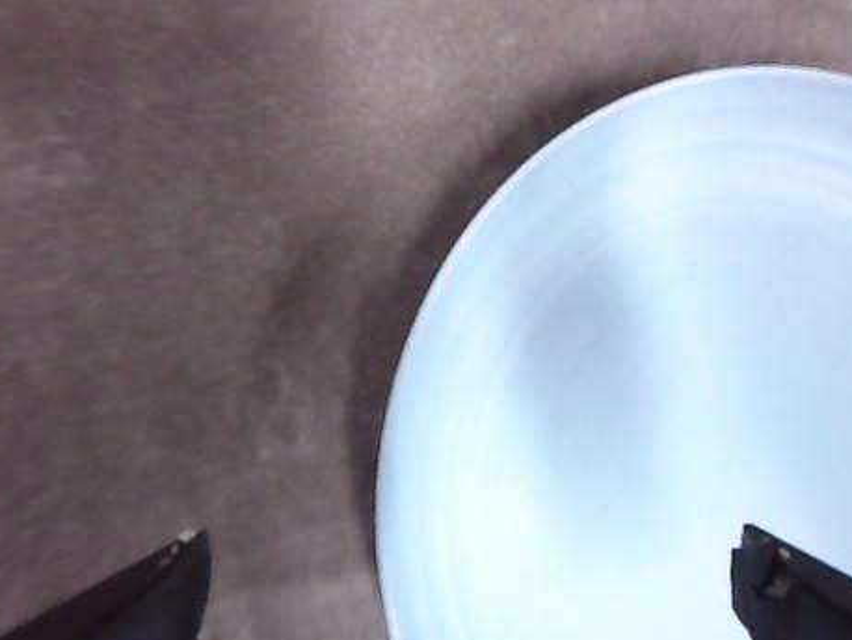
Move the end effector until it points at the plate at pixel (759,296) — how far in each direction, sideways and vertical in cm? 7.7 centimeters right; 1.5 centimeters up
From the camera, how far is the plate at pixel (759,296) in cm? 22.8 centimeters
